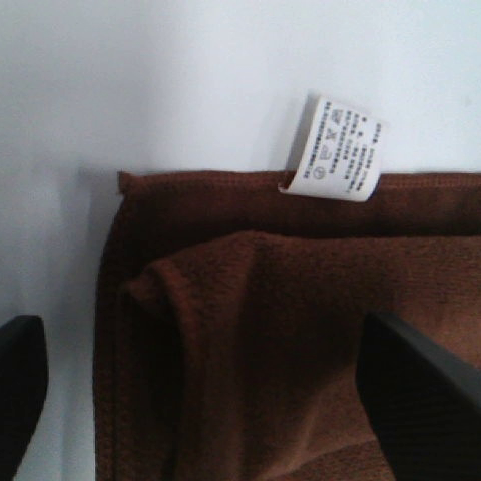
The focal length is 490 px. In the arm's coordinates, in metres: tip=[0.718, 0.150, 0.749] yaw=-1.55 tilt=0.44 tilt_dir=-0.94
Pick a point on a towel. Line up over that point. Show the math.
Towel: pixel (305, 332)
Where the gripper would land: (202, 348)
Offset right in the picture ≈ 0.026 m
Offset up in the picture ≈ 0.003 m
Picture right, in the arm's axes = (cos(yaw), sin(yaw)) = (cos(-1.55), sin(-1.55)) = (0.021, -1.000)
Picture up, in the arm's axes = (-sin(yaw), cos(yaw)) = (1.000, 0.021)
Move = offset right × picture right + offset up × picture up = 0.026 × (0.021, -1.000) + 0.003 × (1.000, 0.021) = (0.004, -0.026) m
New position = tip + move = (0.718, 0.150) + (0.004, -0.026) = (0.722, 0.124) m
Length of the move = √(0.004² + (-0.026)²) = 0.026 m
Already lined up (within 0.02 m)? 0.026 ≥ 0.02, so no
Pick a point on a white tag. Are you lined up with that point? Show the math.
White tag: pixel (335, 150)
Where the gripper would land: (202, 348)
Offset right in the picture ≈ 0.056 m
Offset up in the picture ≈ 0.050 m
Picture right, in the arm's axes = (cos(yaw), sin(yaw)) = (cos(-1.55), sin(-1.55)) = (0.021, -1.000)
Picture up, in the arm's axes = (-sin(yaw), cos(yaw)) = (1.000, 0.021)
Move = offset right × picture right + offset up × picture up = 0.056 × (0.021, -1.000) + 0.050 × (1.000, 0.021) = (0.051, -0.055) m
New position = tip + move = (0.718, 0.150) + (0.051, -0.055) = (0.769, 0.095) m
Length of the move = √(0.051² + (-0.055)²) = 0.075 m
Lined up (within 0.02 m)? 0.075 ≥ 0.02, so no
